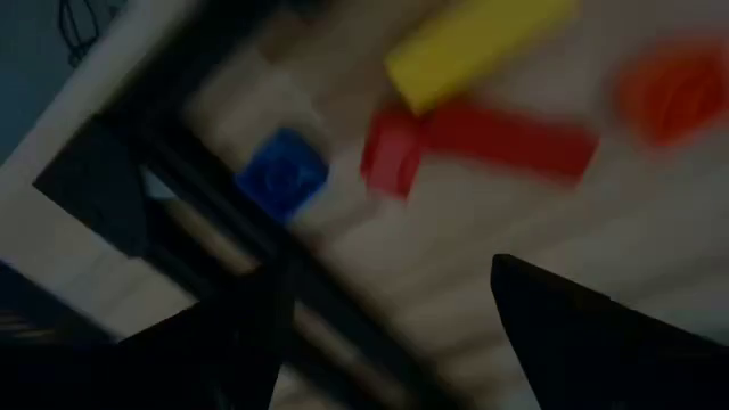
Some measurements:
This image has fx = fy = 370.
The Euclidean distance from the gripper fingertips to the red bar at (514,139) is 88 millimetres.
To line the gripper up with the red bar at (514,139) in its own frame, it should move 54 millimetres right and 29 millimetres up.
